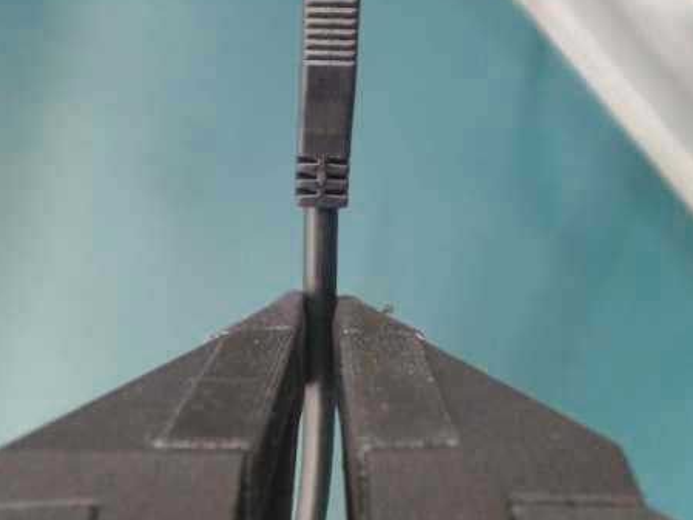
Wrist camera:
closer to camera: the spot at (355, 258) or the spot at (187, 378)? Answer in JSON.

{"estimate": "spot at (187, 378)"}

How far does the spot at (682, 108) sit from the spot at (587, 193), in mm? No need to be exact. Answer in JSON.

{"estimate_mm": 37}

does the spot at (439, 76) exceed 100mm in distance from the camera
Answer in JSON.

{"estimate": true}

Quick one: depth of the spot at (587, 193), in mm? No need to be exact. Answer in JSON.

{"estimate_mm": 314}

For this image, determine the depth of the spot at (559, 184). Use mm. No need to be exact. Answer in JSON.

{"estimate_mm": 312}

